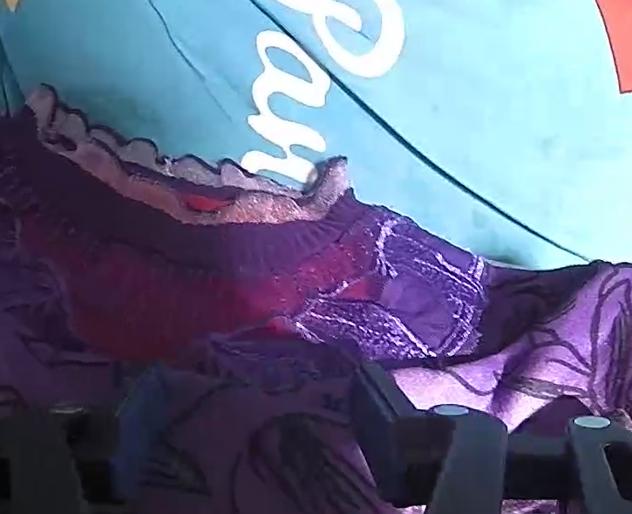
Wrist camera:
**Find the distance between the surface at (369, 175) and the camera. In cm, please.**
I'd say 31.6 centimeters.

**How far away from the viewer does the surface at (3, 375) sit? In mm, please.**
Estimated at 156 millimeters.

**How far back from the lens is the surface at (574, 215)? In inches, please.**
Somewhere near 12.8 inches.

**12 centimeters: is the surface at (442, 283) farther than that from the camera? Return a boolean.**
true

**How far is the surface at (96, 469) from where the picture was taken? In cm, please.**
Estimated at 7.7 centimeters.

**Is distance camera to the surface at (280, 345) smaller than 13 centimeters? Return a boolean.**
false

